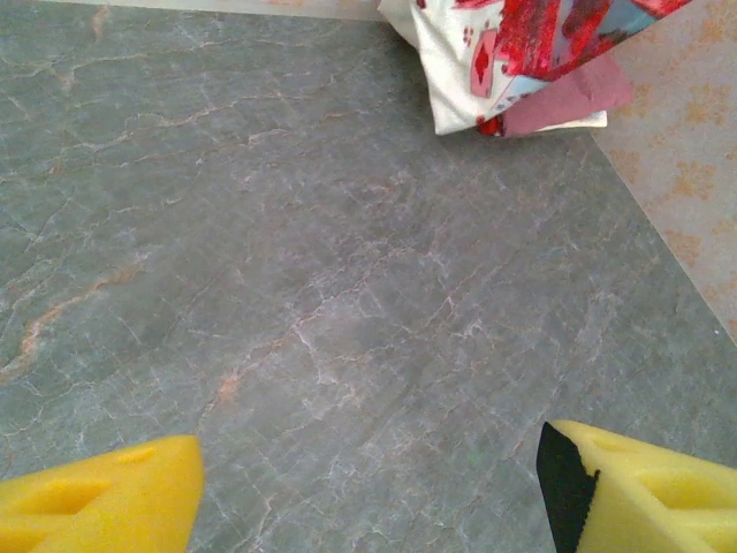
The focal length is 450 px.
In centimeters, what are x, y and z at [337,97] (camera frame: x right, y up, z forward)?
(-2.4, 17.7, 44.4)

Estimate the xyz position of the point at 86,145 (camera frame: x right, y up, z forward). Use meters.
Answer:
(-0.196, 0.094, 0.319)

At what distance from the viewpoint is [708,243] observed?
0.600 meters

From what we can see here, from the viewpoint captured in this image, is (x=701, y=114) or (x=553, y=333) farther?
(x=701, y=114)

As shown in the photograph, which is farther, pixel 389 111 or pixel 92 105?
pixel 389 111

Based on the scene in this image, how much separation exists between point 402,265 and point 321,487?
18.4 cm

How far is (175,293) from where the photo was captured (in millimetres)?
299

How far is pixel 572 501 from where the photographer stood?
78mm

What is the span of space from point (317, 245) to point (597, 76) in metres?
0.441

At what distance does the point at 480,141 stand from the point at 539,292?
184 millimetres

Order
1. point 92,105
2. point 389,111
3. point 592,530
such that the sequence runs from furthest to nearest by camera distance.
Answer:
point 389,111
point 92,105
point 592,530

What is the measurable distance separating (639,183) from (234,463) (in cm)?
66.4

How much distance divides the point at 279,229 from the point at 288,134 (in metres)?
0.100

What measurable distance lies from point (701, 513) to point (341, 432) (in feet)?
0.850

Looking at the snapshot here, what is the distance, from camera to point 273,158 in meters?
0.379

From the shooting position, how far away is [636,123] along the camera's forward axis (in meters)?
0.641

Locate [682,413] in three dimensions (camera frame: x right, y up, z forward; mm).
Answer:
(316, -134, 444)

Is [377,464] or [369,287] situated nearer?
[377,464]

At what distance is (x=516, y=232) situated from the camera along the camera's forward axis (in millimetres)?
462

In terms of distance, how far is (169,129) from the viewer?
35.2 cm

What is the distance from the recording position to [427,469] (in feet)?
1.035

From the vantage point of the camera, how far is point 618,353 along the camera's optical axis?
17.51 inches

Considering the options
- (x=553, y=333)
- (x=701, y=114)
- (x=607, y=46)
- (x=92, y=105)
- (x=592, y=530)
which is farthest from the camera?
(x=701, y=114)
